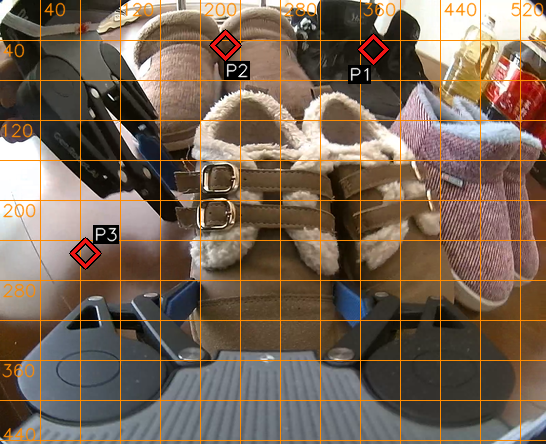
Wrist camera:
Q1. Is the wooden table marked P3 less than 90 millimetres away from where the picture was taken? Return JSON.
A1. {"value": false}

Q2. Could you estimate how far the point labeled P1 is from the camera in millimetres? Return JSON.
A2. {"value_mm": 317}

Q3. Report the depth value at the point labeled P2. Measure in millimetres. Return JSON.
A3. {"value_mm": 308}

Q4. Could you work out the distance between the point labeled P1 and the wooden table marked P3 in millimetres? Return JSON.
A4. {"value_mm": 475}

